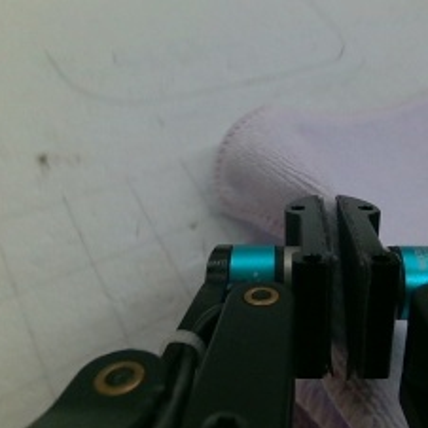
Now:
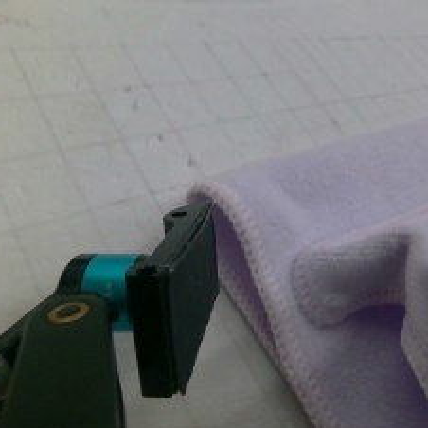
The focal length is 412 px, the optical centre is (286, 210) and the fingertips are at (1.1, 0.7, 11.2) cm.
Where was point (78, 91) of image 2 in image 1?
[139, 242]
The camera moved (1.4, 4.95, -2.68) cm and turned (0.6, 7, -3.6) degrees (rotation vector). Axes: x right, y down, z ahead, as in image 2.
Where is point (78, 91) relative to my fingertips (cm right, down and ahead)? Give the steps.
Same point in image 1: (139, 242)
Lens distortion: small
Corrected for the turn = (139, 242) rotated by (-0.6, -7, 3.6) degrees = (77, 237)
Shift in y = 237 - 91 = 146 px
Pixels from centre = 237 - 210 = 27 px
Depth = (focal length × move down - pixels from centre × move ahead) / shift = (412 × 4.95 - 27 × (-2.68)) / 146 = (2039.4 - (-72.36)) / 146 = 2111.76 / 146 = 14.5 cm
Right of the camera = (x - centre x) × depth / focal length = (78 - 286) × 14.5 / 412 = -7.3 cm
Down from the camera = (y - centre y) × depth / focal length = (91 - 210) × 14.5 / 412 = -4.2 cm
From the fingertips = (right, down, depth) - fingertips = (-7.3, -4.2, 14.5) - (1.1, 0.7, 11.2) = (-8.4, -4.9, 3.3) cm
If I closed now, would that point be between the fingertips? no
